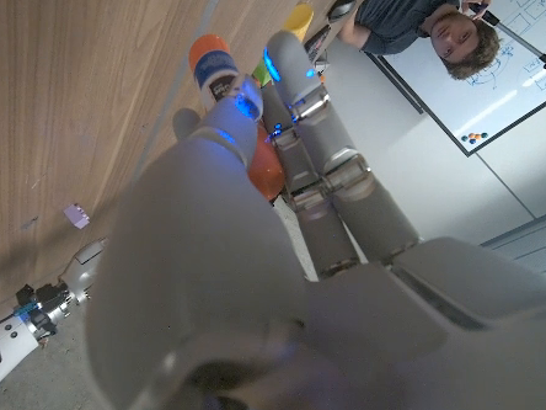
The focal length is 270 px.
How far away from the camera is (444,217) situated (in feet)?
7.35

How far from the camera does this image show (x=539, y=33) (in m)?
1.55

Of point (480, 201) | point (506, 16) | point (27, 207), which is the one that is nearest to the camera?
point (27, 207)

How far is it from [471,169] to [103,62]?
7.608 feet

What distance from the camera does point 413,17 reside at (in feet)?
4.50

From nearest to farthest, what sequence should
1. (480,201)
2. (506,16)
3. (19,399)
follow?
(19,399) < (506,16) < (480,201)

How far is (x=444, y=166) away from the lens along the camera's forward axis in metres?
2.11

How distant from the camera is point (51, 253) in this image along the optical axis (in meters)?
0.49

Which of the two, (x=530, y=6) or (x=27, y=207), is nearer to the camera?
(x=27, y=207)

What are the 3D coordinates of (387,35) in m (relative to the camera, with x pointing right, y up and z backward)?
(0.531, 0.745, -1.430)

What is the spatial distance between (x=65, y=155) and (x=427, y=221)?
7.976 feet

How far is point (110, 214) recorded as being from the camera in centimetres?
58.1

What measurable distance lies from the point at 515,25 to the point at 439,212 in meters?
1.09

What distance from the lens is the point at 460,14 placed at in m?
1.33

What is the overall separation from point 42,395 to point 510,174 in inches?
101.54

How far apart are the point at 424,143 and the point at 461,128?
291 millimetres

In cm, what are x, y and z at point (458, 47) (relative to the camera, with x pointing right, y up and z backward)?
(77.6, 62.1, -133.4)

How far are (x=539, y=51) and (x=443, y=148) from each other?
0.61 metres

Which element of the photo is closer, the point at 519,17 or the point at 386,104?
the point at 519,17

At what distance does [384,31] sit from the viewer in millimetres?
1415

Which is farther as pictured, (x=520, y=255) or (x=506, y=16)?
(x=520, y=255)

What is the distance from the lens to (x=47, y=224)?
409 millimetres

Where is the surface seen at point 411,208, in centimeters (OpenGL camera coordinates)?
(103.7, -3.1, -230.1)
